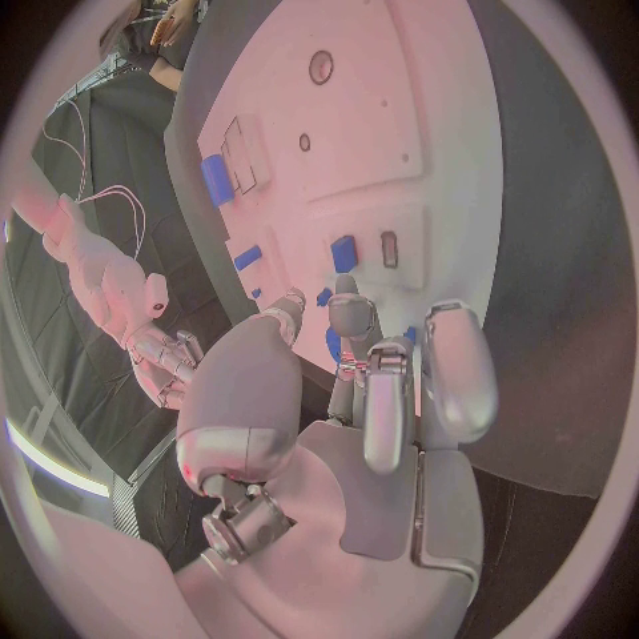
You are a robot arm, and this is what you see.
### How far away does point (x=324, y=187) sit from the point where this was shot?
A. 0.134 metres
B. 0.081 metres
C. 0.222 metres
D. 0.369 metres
A.

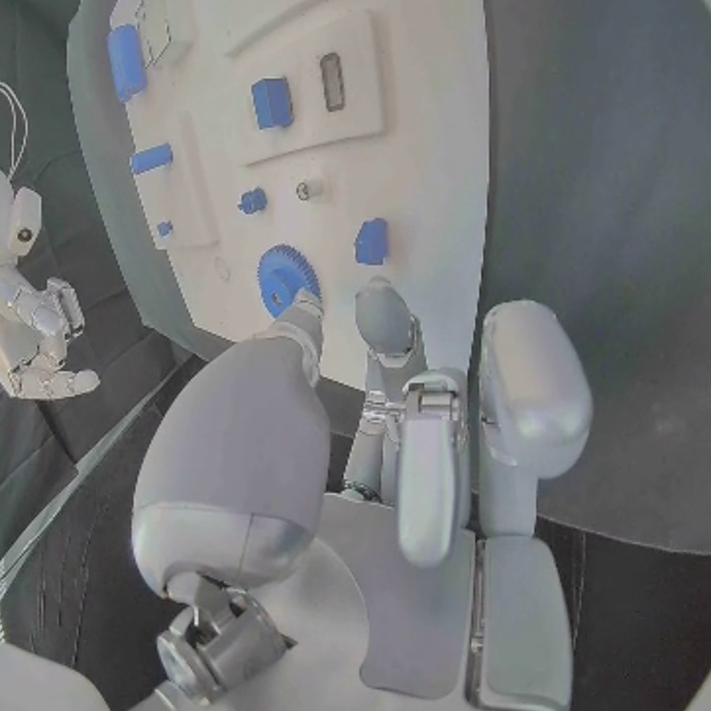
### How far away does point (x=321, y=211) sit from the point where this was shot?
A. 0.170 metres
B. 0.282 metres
A.

